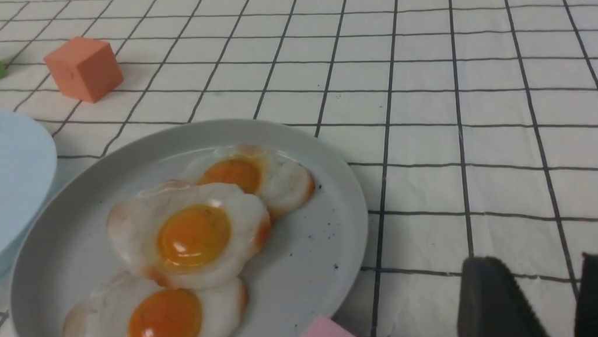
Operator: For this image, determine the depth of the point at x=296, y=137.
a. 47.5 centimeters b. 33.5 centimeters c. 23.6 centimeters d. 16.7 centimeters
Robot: b
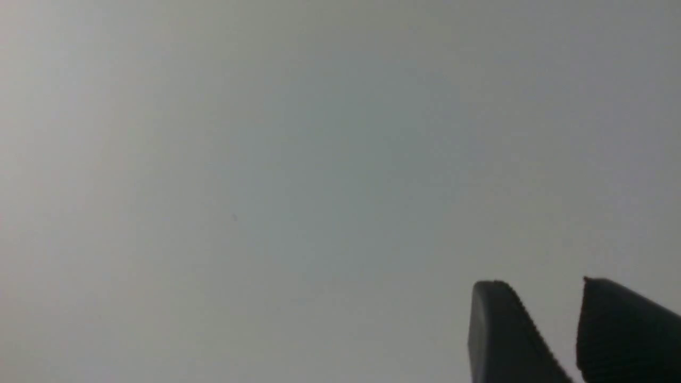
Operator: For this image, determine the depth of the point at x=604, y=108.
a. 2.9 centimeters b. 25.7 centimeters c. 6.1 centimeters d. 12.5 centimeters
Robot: b
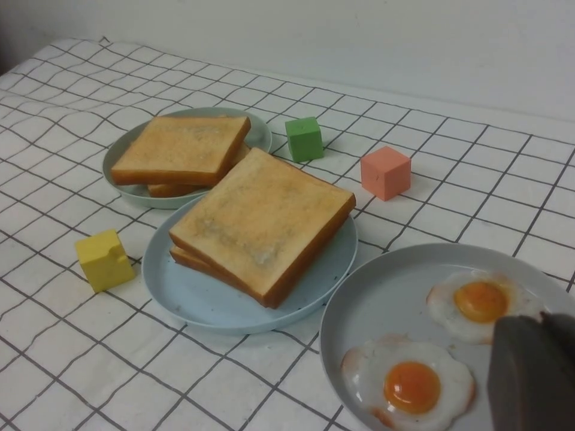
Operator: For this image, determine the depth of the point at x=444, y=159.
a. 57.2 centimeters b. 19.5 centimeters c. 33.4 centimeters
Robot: a
